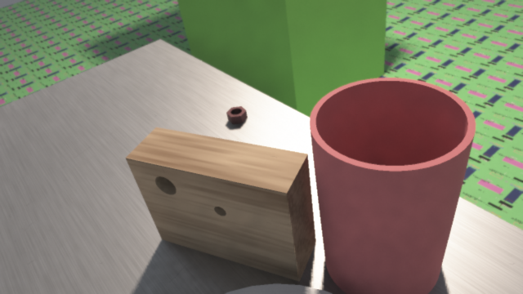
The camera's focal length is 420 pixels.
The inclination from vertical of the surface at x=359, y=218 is 1°.
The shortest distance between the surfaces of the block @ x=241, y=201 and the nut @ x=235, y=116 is 12.4 cm.
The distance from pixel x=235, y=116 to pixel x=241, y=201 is 20.1 cm.
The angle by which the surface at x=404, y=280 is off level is 88°.
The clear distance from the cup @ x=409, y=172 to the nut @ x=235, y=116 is 17.6 cm.
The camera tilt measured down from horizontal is 38°.
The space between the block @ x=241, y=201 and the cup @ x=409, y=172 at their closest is 0.6 cm.
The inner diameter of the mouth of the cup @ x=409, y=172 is 7.9 cm.
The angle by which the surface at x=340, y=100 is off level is 89°.
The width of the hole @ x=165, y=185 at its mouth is 1.7 cm.
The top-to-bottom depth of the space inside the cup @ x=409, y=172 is 11.8 cm.
